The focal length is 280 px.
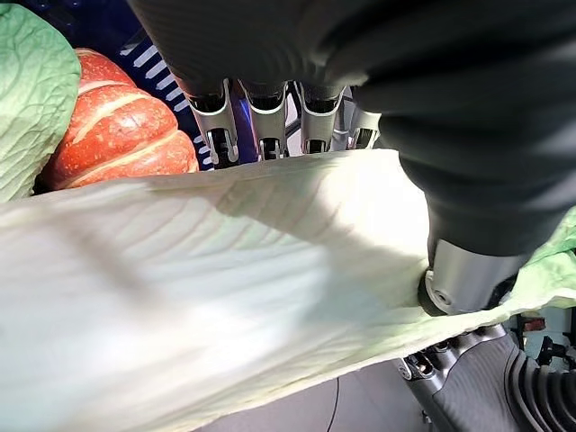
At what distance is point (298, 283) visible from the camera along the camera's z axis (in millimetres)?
116

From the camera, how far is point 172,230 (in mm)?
115

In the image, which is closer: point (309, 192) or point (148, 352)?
point (148, 352)

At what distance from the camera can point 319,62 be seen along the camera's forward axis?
0.062 meters

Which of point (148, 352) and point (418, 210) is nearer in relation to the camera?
point (148, 352)

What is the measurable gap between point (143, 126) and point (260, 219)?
203mm

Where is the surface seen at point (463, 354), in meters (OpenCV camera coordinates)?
(0.101, 0.073, 0.169)

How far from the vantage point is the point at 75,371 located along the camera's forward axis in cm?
9.8

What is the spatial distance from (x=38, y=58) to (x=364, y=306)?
0.252 meters

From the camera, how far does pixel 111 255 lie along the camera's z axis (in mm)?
110

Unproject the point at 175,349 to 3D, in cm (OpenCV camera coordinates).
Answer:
(-4.3, 4.3, 10.3)

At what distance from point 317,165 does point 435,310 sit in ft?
0.251

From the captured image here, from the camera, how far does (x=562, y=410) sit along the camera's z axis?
153mm

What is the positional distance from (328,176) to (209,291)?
2.78 inches

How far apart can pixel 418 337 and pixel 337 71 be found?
0.093m

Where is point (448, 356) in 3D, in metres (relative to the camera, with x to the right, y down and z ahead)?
(0.092, 0.074, 0.168)

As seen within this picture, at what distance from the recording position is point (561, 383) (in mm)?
151

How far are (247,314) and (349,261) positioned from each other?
0.047 meters

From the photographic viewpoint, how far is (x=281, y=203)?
0.124m

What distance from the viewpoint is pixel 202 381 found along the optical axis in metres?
0.099
